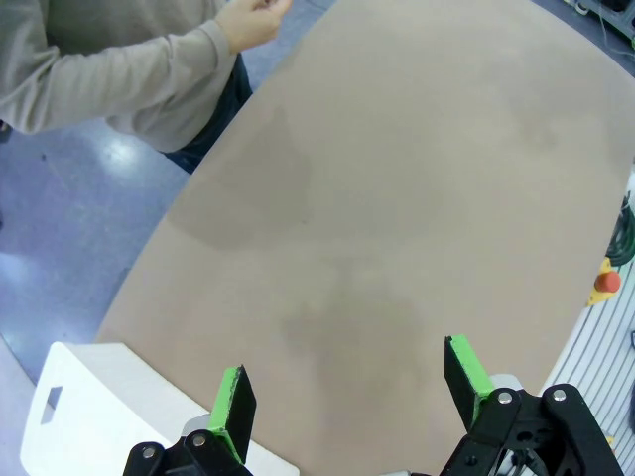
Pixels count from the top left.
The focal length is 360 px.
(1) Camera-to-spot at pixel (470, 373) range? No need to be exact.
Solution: 10 centimetres
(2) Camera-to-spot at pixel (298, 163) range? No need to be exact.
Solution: 49 centimetres
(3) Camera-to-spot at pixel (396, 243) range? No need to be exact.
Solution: 47 centimetres
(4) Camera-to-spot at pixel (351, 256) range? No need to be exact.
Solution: 47 centimetres
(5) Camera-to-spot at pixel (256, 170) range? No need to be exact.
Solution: 50 centimetres
